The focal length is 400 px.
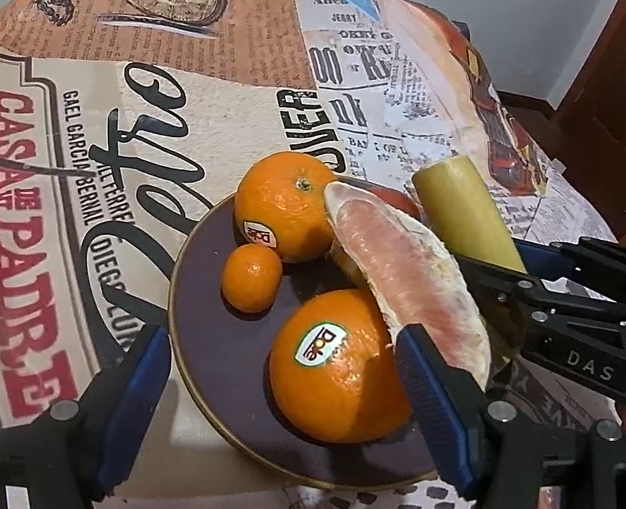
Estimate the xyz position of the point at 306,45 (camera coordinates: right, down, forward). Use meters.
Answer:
(-0.004, -0.229, 0.397)

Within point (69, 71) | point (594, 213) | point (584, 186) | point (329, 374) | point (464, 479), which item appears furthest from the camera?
point (584, 186)

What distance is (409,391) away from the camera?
0.106 metres

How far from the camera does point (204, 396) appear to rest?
157mm

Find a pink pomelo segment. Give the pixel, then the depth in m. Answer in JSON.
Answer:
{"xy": [408, 283], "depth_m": 0.150}

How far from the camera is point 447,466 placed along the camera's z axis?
0.246 feet

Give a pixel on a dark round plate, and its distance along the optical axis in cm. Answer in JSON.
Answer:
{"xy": [213, 329], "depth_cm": 18.5}

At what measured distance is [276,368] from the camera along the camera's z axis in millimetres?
152

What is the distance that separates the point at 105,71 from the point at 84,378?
0.259m

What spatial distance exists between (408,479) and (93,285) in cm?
18.1

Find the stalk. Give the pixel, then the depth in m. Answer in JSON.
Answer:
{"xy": [466, 212], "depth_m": 0.191}

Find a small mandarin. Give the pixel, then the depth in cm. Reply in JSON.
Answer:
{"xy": [252, 278], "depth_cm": 18.6}

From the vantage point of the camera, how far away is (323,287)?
22.3 cm

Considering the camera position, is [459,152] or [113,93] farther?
[459,152]

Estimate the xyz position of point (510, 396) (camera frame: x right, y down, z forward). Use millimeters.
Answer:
(122, 89, 214)

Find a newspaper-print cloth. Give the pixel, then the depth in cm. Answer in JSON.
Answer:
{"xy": [25, 264], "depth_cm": 18.1}

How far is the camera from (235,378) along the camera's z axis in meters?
0.173

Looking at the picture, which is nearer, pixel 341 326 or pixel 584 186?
pixel 341 326

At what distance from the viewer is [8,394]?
0.136 meters

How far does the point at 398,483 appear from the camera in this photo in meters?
0.151

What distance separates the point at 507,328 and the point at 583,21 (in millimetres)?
2172

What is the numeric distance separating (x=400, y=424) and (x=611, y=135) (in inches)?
83.20
